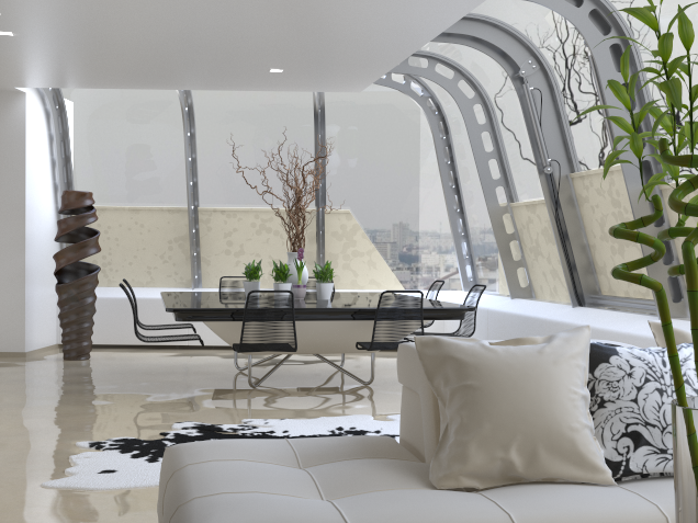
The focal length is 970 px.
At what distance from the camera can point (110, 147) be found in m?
11.9

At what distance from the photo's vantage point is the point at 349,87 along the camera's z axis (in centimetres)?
1007

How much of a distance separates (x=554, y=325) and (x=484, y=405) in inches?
220

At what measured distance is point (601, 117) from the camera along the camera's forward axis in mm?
7851

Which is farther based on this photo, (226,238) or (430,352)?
(226,238)

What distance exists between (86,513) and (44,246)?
749 centimetres

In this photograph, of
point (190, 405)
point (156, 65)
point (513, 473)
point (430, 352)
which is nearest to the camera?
point (513, 473)

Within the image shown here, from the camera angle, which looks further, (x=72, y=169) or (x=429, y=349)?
(x=72, y=169)

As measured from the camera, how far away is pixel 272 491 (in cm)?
295

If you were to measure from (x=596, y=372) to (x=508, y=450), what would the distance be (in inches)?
18.6

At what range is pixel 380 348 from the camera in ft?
24.7

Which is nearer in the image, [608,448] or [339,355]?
[608,448]

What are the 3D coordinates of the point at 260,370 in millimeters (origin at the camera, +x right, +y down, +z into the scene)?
(-885, 1096, 9869)

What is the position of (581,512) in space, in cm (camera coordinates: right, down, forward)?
(66, 71, 271)

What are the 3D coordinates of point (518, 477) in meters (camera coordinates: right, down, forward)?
(0.53, 0.68, 3.02)

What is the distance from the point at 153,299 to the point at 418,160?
11.8 ft

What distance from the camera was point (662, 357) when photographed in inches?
127

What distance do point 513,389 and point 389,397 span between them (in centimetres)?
505

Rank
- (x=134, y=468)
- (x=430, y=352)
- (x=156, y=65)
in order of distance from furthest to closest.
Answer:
1. (x=156, y=65)
2. (x=134, y=468)
3. (x=430, y=352)

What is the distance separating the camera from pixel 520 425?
2992mm

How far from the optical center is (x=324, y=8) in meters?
6.83

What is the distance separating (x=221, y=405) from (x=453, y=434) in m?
4.78

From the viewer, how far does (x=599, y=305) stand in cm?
850
